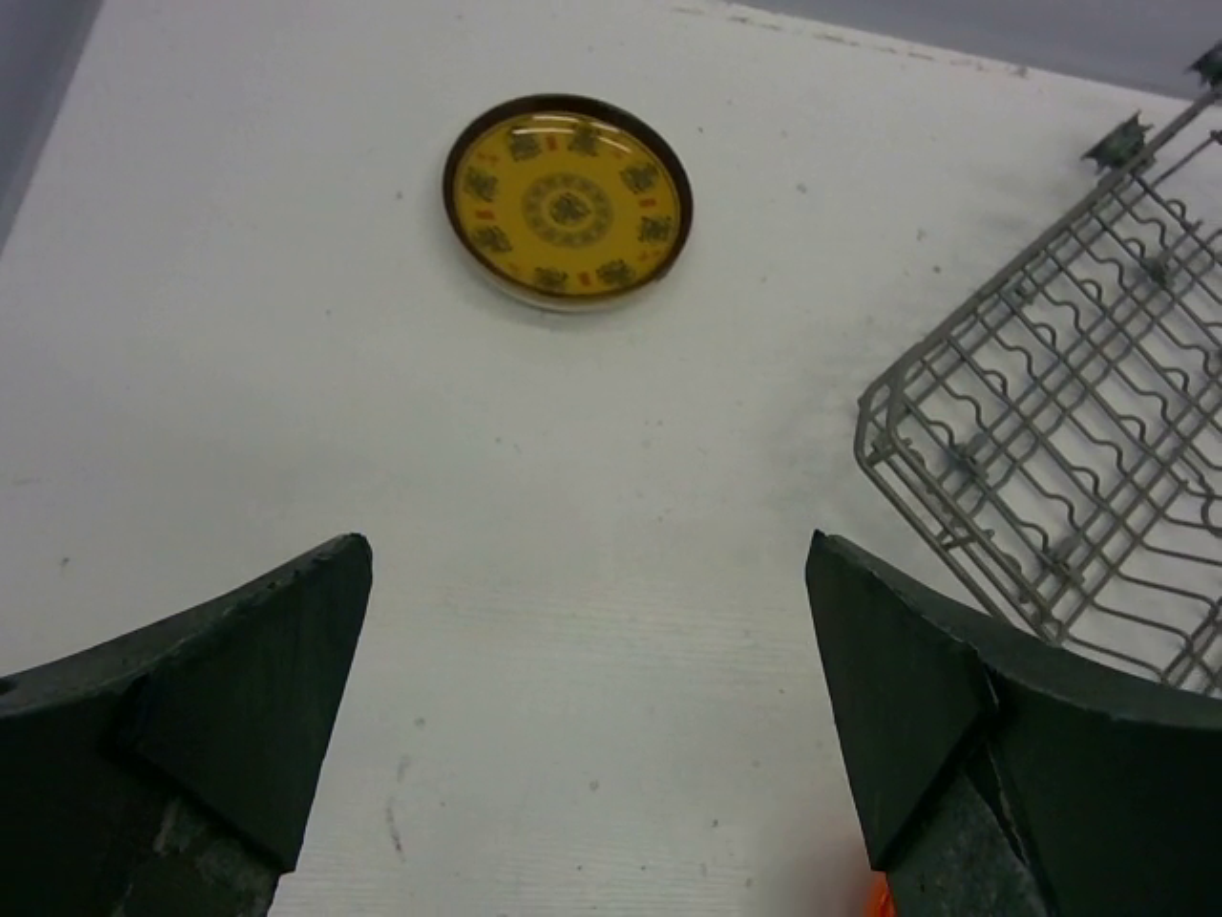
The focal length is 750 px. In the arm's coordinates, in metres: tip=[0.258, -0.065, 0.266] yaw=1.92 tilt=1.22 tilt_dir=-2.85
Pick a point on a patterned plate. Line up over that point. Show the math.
Patterned plate: at (566, 191)
Spot straight below the gripper: (521, 690)
Gap right in the image ≈ 0.011 m
Gap up in the image ≈ 0.294 m
Image right, in the arm's axes = (cos(yaw), sin(yaw)) = (cos(1.92), sin(1.92)) = (-0.342, 0.940)
Image up, in the arm's axes = (-sin(yaw), cos(yaw)) = (-0.940, -0.342)
Move = gap right * image right + gap up * image up = 0.011 * (-0.342, 0.940) + 0.294 * (-0.940, -0.342) = (-0.280, -0.090) m
Target = tip + move = (0.258, -0.065) + (-0.280, -0.090) = (-0.022, -0.155) m
Length of the move = sqrt((-0.280)^2 + (-0.090)^2) = 0.294 m
Lined up to begin with (within 0.02 m)? 0.294 >= 0.02, so no
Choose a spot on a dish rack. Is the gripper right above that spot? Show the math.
Dish rack: at (1041, 438)
Spot straight below the gripper: (521, 690)
Gap right in the image ≈ 0.320 m
Gap up in the image ≈ 0.156 m
Image right, in the arm's axes = (cos(yaw), sin(yaw)) = (cos(1.92), sin(1.92)) = (-0.342, 0.940)
Image up, in the arm's axes = (-sin(yaw), cos(yaw)) = (-0.940, -0.342)
Move = gap right * image right + gap up * image up = 0.320 * (-0.342, 0.940) + 0.156 * (-0.940, -0.342) = (-0.256, 0.247) m
Target = tip + move = (0.258, -0.065) + (-0.256, 0.247) = (0.002, 0.182) m
Length of the move = sqrt((-0.256)^2 + 0.247^2) = 0.356 m
Lined up (within 0.02 m)? 0.356 >= 0.02, so no
